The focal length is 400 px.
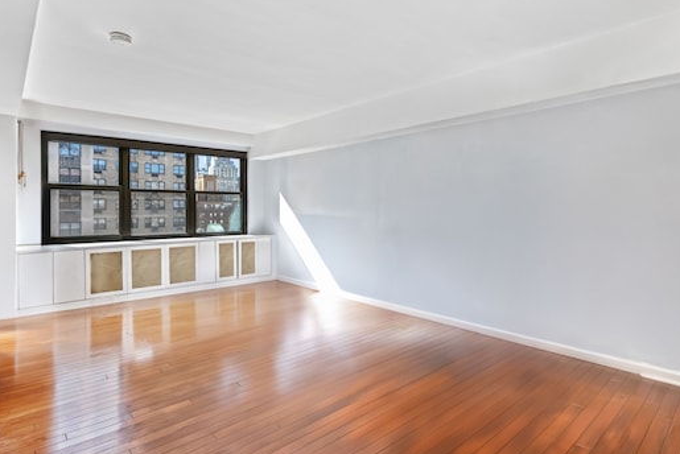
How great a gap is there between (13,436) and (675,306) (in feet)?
15.2

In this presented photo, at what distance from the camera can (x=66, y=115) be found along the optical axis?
526 centimetres

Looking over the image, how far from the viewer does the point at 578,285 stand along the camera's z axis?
11.7 feet

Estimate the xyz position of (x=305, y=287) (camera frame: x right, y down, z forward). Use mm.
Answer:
(-566, 1007, 6817)

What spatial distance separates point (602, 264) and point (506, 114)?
1.63m

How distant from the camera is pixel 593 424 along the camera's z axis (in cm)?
254

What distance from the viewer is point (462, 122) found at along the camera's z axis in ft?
13.6

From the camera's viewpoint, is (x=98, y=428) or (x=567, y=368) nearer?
(x=98, y=428)

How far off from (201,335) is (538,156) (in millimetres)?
3905

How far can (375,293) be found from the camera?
5.62 m

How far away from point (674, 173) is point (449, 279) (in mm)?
2362

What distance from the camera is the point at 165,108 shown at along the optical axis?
5.28m

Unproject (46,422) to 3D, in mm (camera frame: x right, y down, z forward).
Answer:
(-1858, 1243, 2676)

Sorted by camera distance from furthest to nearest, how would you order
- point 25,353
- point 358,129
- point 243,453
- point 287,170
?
point 287,170 > point 358,129 > point 25,353 > point 243,453

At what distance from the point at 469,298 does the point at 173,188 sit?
504 centimetres

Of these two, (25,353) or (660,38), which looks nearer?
(660,38)

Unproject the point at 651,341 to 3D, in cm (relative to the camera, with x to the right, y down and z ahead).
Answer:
(253, 92, 317)

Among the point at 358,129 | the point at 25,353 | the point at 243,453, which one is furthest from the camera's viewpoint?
the point at 358,129

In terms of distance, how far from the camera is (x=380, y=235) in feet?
17.9

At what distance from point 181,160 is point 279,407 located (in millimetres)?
5187

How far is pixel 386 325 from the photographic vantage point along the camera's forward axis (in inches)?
186

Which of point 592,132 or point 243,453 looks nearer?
point 243,453

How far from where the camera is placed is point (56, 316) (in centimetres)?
509
